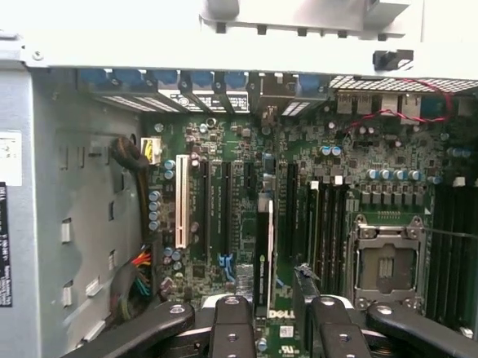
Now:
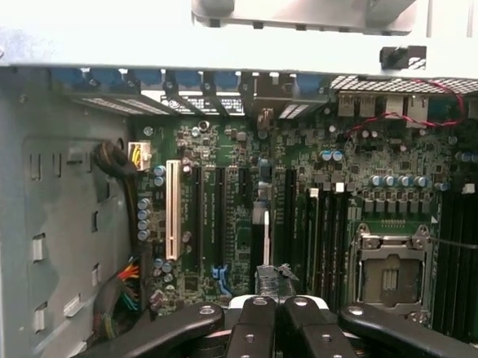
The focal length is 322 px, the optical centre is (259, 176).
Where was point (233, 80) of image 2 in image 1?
[242, 80]
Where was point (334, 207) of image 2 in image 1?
[333, 199]
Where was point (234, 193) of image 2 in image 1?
[239, 186]
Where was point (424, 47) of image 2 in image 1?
[411, 51]
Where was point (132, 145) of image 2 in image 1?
[145, 140]
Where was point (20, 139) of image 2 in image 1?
[52, 132]
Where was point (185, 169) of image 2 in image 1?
[194, 163]
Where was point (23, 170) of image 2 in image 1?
[54, 160]
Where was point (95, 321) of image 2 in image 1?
[111, 303]
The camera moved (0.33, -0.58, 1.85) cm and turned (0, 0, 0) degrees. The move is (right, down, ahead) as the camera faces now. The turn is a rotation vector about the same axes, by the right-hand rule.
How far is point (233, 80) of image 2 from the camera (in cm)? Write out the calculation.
In image 1: (242, 80)
Lens distortion: small
Without the rotation = (242, 80) rotated by (0, 0, 0) degrees = (242, 80)
Disparity in x = 242 - 233 = 9 px, too small to triangulate
Estimated depth: about 16.4 cm
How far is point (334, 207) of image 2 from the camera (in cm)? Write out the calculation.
In image 1: (333, 199)
Lens distortion: small
Without the rotation = (333, 199) rotated by (0, 0, 0) degrees = (333, 199)
Disparity in y = 199 - 207 = -8 px, too small to triangulate
Estimated depth: about 28.4 cm
